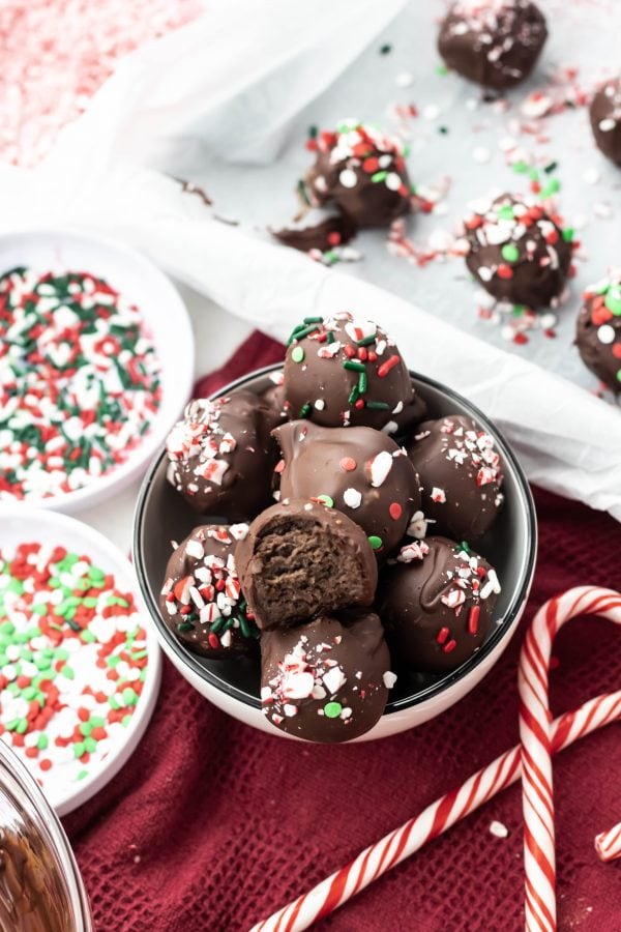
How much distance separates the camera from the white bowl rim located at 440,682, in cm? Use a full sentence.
The depth at the white bowl rim located at 440,682 is 42.0 cm.

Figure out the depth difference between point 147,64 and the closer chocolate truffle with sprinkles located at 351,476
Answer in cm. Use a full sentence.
The difference in camera distance, point 147,64 minus the chocolate truffle with sprinkles located at 351,476, is 14.3 cm.

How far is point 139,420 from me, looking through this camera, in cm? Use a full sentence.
Point 139,420 lies at roughly 52.9 cm from the camera.

